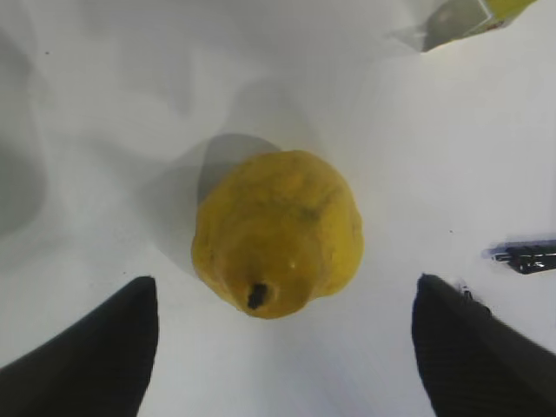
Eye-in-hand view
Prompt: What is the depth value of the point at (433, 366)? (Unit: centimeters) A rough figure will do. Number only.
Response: 11

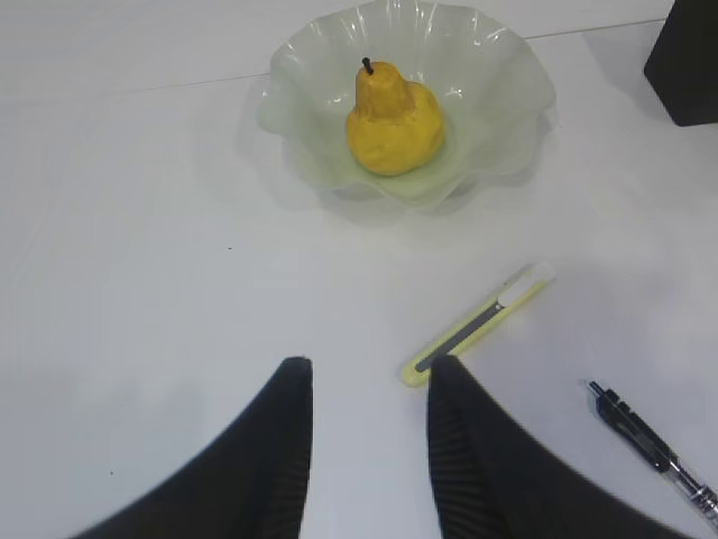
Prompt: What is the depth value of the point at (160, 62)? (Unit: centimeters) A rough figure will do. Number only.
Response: 53

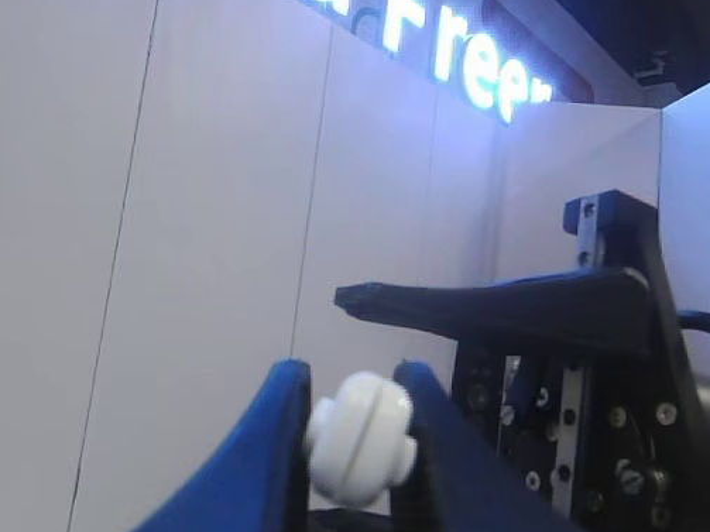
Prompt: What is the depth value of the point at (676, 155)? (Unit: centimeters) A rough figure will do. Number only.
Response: 186

